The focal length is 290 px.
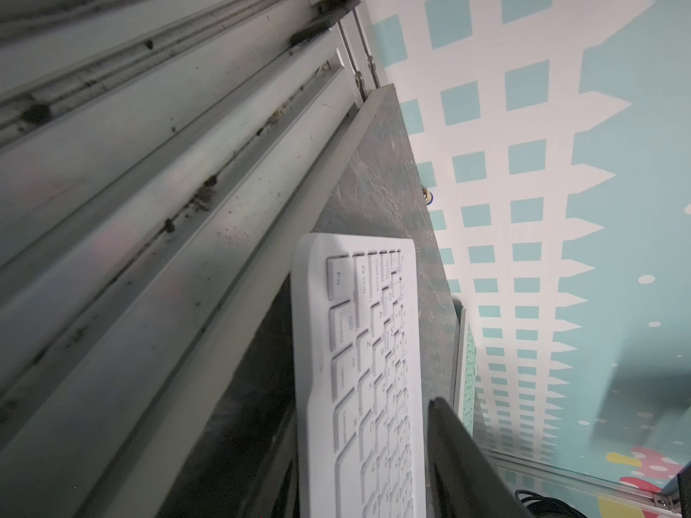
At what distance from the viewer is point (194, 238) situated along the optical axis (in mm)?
93

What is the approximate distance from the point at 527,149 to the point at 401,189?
131 mm

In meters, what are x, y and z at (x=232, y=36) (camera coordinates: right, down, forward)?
(-0.053, -0.098, 0.137)

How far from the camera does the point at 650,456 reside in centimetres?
61.1

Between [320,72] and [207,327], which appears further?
[320,72]

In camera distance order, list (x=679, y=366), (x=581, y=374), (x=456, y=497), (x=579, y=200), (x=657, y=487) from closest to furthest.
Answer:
(x=456, y=497) < (x=579, y=200) < (x=679, y=366) < (x=581, y=374) < (x=657, y=487)

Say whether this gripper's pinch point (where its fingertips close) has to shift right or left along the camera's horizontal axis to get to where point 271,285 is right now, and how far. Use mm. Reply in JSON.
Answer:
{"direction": "left", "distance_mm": 31}

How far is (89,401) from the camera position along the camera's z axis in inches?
2.81

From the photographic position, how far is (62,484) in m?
0.067

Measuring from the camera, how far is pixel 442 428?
0.079 m

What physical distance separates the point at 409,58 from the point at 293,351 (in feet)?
0.734

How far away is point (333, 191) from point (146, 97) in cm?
7.6

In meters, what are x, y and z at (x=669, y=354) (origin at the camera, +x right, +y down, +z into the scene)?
(0.448, 0.123, 0.376)

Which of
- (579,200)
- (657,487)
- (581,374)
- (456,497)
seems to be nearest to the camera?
(456,497)

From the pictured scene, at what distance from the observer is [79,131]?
0.093 meters

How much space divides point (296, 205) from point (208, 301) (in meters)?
0.054

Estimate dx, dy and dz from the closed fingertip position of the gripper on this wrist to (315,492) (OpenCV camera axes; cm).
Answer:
(-1.6, 2.5, 0.3)

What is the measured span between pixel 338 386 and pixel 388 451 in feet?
0.249

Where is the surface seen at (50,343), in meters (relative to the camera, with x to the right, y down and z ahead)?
(-0.068, 0.018, 0.072)

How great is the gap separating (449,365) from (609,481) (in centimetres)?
88.9

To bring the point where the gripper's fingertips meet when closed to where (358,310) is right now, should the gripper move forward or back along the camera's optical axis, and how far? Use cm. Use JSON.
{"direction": "forward", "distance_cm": 3.6}

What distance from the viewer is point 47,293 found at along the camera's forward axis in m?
0.072

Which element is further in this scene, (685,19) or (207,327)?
(685,19)

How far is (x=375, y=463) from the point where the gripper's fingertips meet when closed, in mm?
69

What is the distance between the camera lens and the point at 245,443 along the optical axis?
8.8 centimetres

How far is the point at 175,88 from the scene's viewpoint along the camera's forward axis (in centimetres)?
11.6

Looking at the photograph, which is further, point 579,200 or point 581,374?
point 581,374
